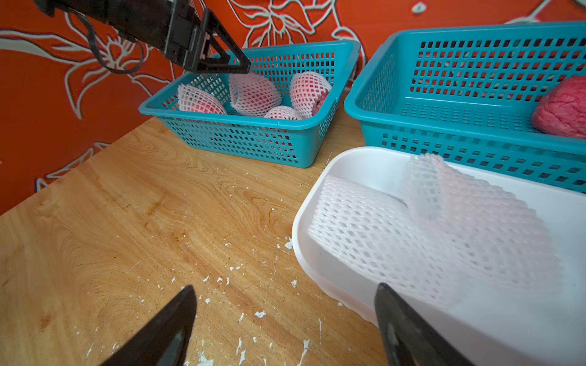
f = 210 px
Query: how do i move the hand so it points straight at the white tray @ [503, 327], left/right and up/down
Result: Shift it 179 mm to the right and 91 mm down.
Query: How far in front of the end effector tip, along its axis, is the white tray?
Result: Close to 40 mm.
